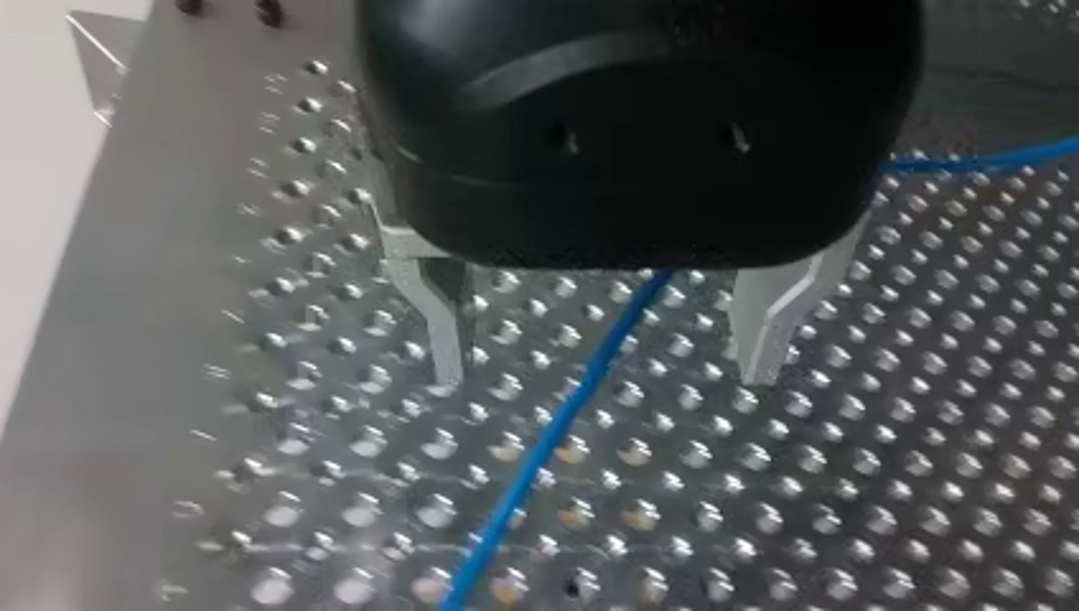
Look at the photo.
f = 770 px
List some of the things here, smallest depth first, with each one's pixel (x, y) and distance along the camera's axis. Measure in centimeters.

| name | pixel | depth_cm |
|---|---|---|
| metal bracket | [105, 44] | 29.3 |
| blue cable | [1037, 154] | 36.6 |

